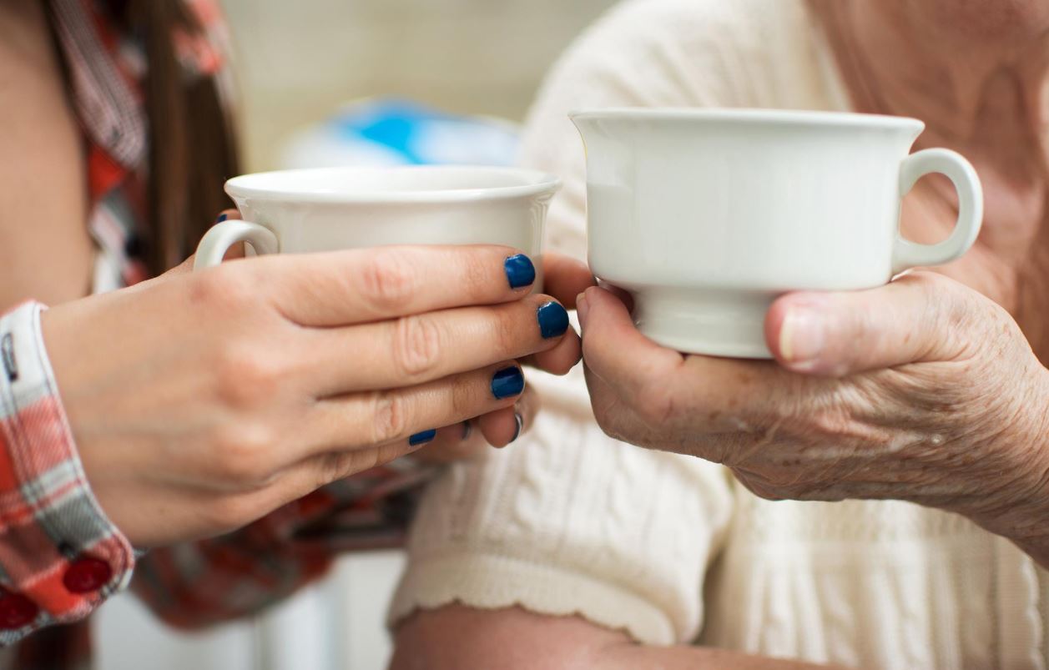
Tell me the actual length of the white teacup at (754, 213). Tell me briefly.
Answer: Looks like 11.0 cm.
